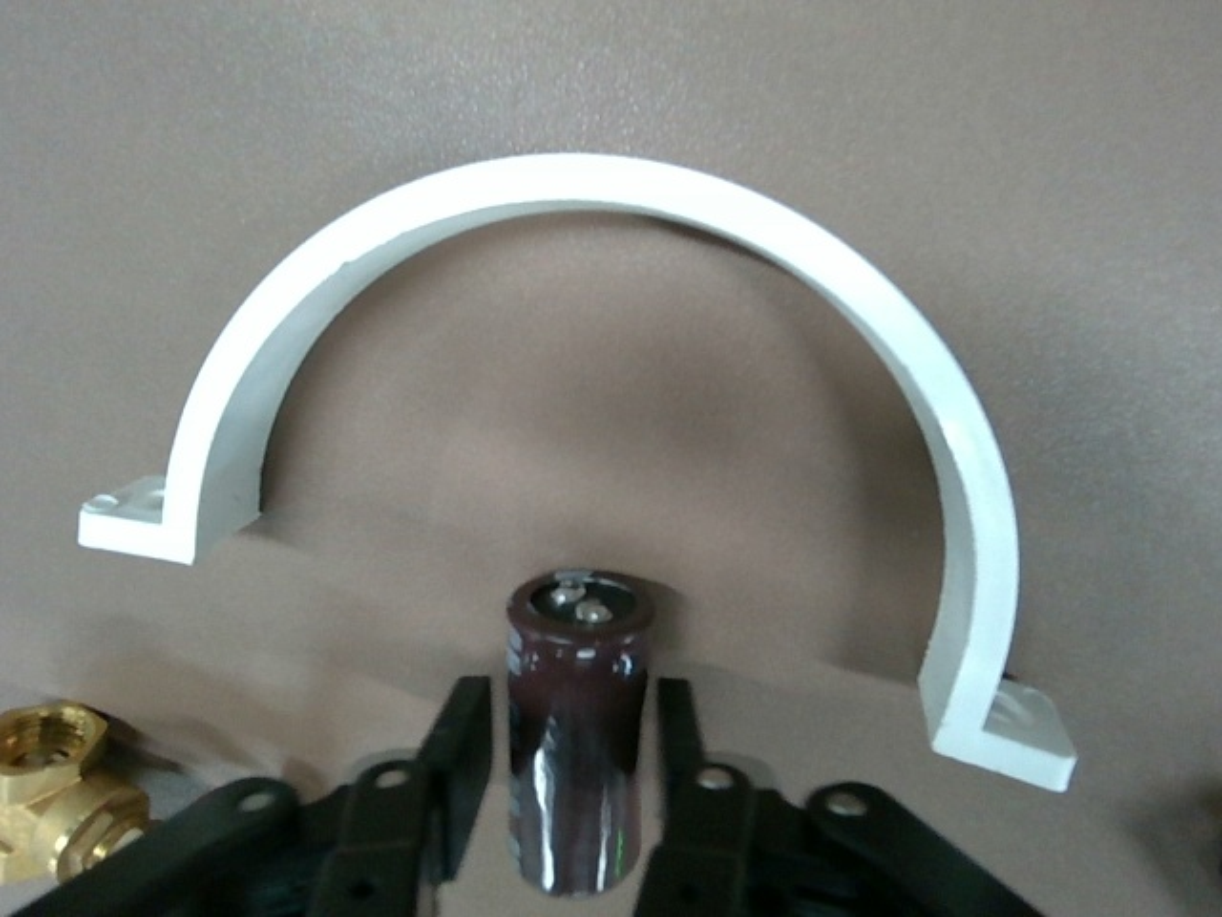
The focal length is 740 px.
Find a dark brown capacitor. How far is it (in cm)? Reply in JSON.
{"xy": [579, 621], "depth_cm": 14.4}
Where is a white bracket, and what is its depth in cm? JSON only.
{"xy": [995, 725], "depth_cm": 13.8}
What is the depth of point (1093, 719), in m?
0.159
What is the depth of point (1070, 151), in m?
0.130
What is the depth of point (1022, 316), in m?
0.138
